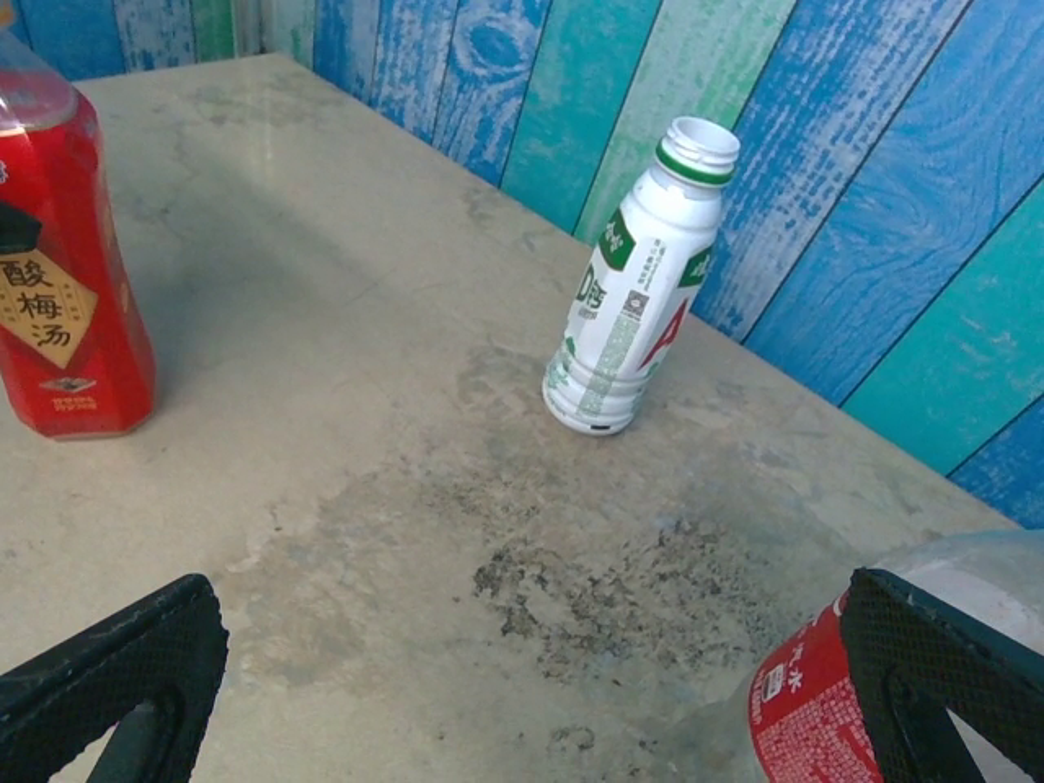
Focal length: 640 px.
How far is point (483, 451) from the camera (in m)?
0.400
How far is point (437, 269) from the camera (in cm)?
51.5
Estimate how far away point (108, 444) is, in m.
0.341
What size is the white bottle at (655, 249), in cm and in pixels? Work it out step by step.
True size ≈ 19.7 cm
Opposite edges: (572, 428), (714, 124)
Apparent size = √((714 − 572)² + (428 − 124)²) = 336 px
